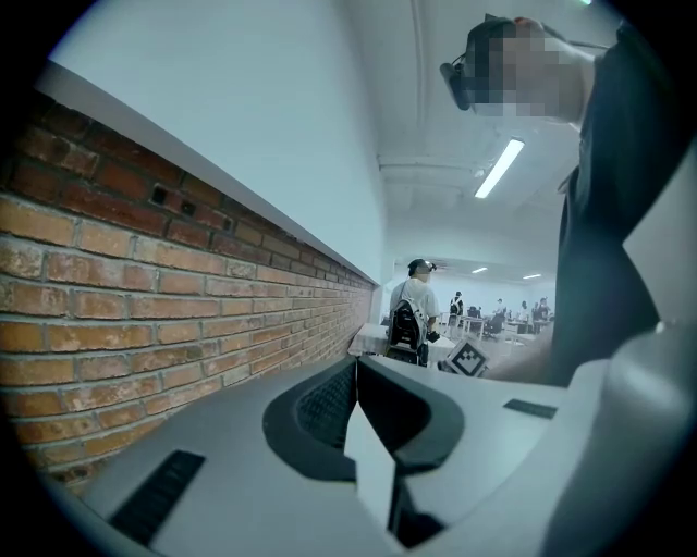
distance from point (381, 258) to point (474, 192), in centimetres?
197.1 centimetres
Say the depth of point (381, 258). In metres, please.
2.906 metres
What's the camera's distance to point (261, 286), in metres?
0.545 metres
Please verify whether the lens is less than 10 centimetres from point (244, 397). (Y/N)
Y
